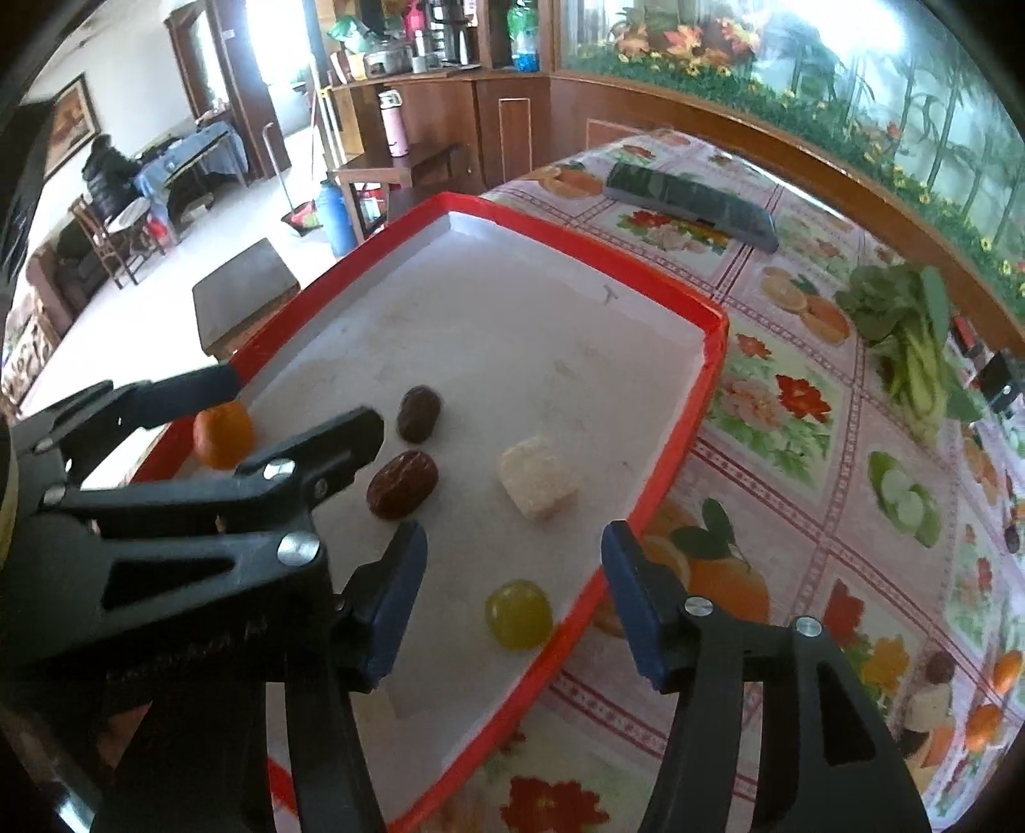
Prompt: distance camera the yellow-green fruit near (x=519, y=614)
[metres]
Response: The depth is 0.123 m.

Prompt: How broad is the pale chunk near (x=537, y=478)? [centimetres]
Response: Close to 2.4 cm.

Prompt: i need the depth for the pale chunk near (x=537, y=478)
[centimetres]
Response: 14.4 cm.

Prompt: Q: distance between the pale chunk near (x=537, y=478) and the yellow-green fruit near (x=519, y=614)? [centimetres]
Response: Straight line: 5.0 cm.

